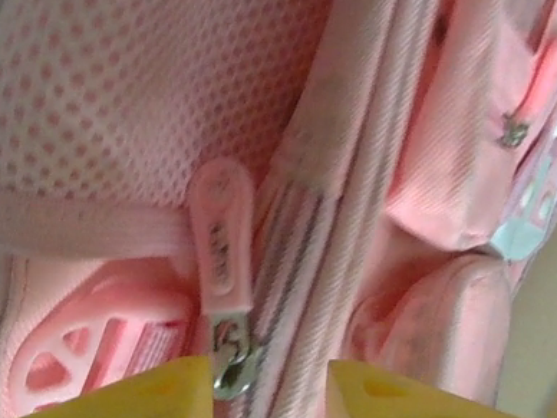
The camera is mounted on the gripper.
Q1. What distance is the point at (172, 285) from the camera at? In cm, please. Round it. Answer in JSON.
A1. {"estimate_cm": 12}

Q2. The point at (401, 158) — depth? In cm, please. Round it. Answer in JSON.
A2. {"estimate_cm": 12}

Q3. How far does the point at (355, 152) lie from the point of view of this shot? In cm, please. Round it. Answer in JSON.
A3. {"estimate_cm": 11}

